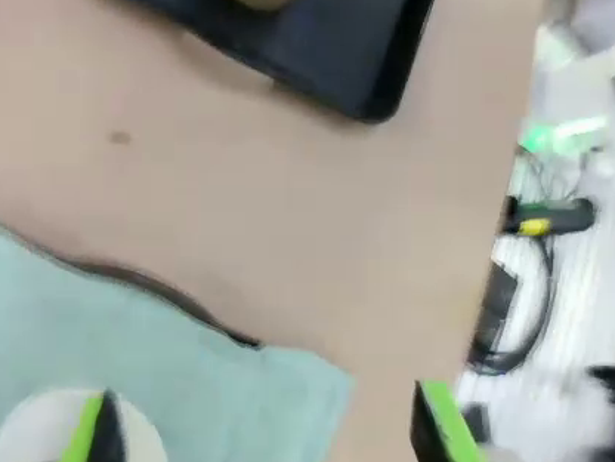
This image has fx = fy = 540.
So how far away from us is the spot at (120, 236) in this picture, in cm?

The depth of the spot at (120, 236) is 37.5 centimetres.

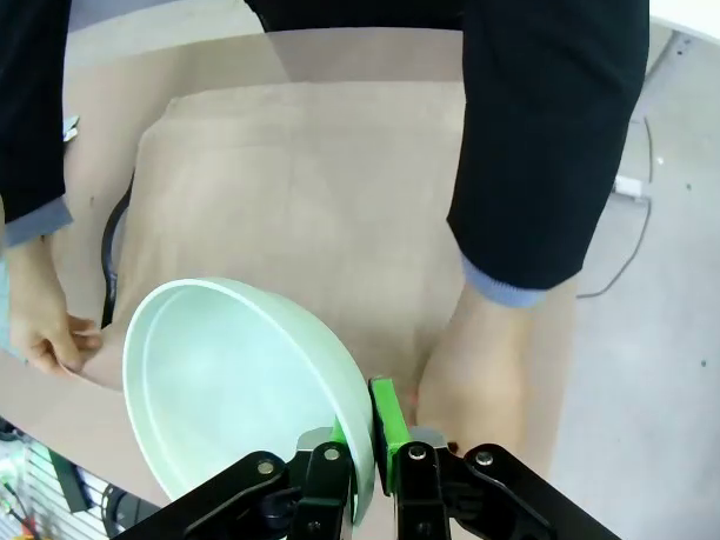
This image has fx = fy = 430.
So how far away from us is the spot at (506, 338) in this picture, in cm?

The depth of the spot at (506, 338) is 26.8 centimetres.

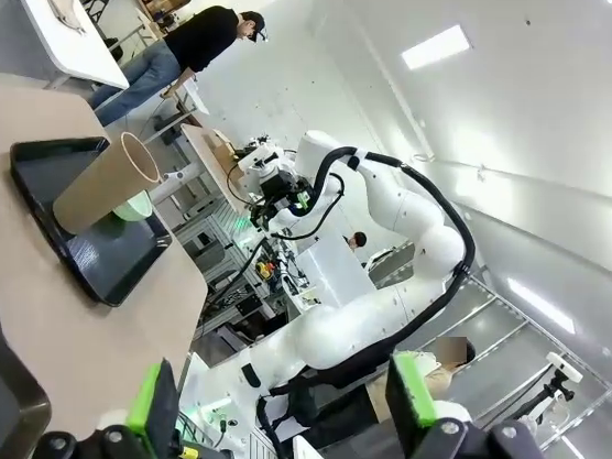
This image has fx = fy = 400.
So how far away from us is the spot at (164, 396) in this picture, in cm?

The depth of the spot at (164, 396) is 11.8 centimetres.

